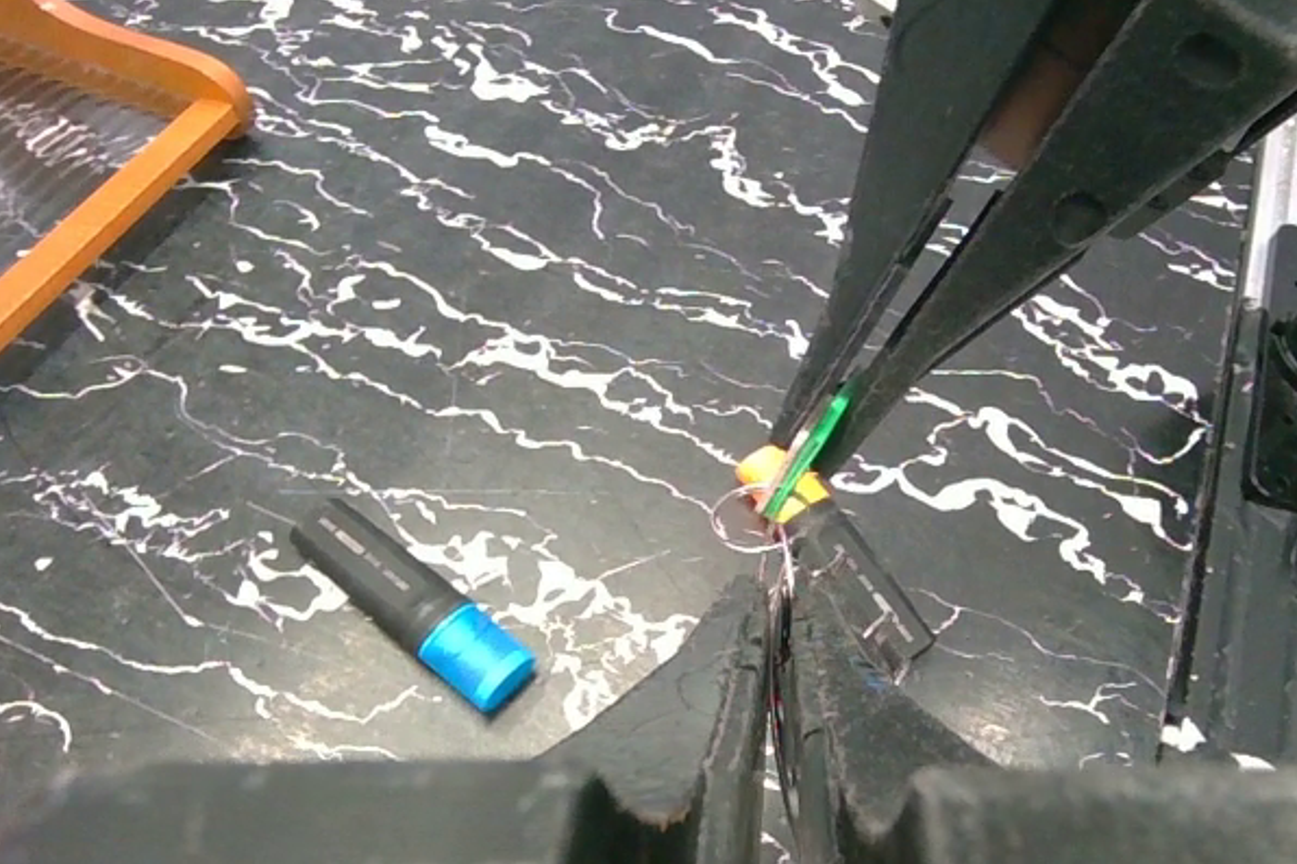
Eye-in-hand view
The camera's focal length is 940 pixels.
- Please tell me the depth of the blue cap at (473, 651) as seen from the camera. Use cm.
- 33.0 centimetres
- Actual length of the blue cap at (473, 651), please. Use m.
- 0.036 metres
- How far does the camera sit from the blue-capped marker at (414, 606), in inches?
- 13.2 inches
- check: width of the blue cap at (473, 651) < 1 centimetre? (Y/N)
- N
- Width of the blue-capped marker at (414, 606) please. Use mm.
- 26 millimetres
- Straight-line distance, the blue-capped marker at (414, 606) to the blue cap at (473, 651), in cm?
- 2.8 centimetres
